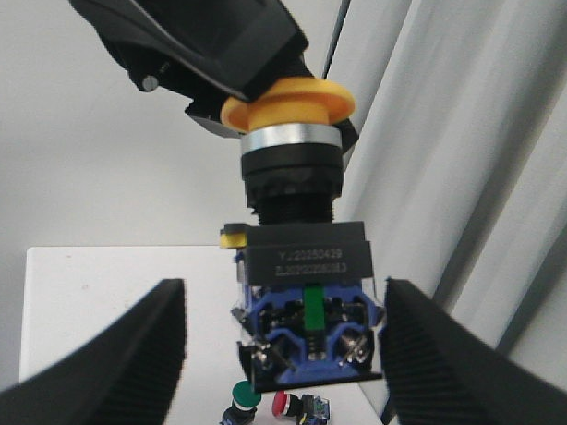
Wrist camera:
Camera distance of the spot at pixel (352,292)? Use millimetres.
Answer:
107 millimetres.
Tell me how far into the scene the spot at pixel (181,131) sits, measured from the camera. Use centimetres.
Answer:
78.4 centimetres.
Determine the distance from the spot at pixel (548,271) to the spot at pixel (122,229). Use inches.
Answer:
27.2 inches.
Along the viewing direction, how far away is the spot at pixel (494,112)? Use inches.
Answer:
20.2 inches.
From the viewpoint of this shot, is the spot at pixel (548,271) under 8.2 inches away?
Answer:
No.
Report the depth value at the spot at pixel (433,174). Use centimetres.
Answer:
59.5 centimetres.
